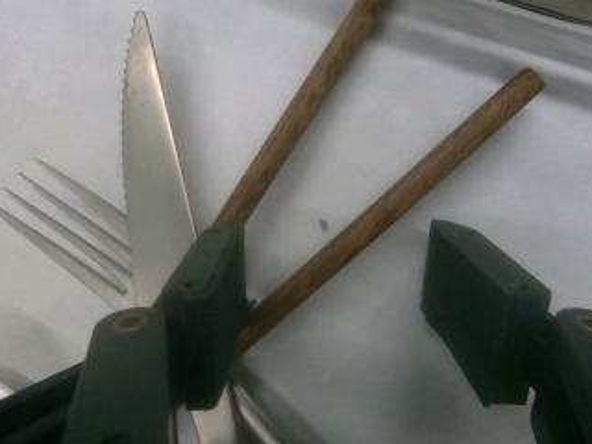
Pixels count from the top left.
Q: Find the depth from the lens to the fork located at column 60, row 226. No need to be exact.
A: 13 centimetres
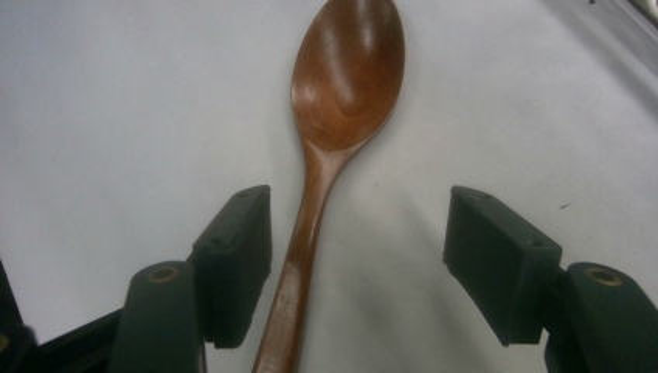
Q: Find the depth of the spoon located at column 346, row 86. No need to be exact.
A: 12 centimetres
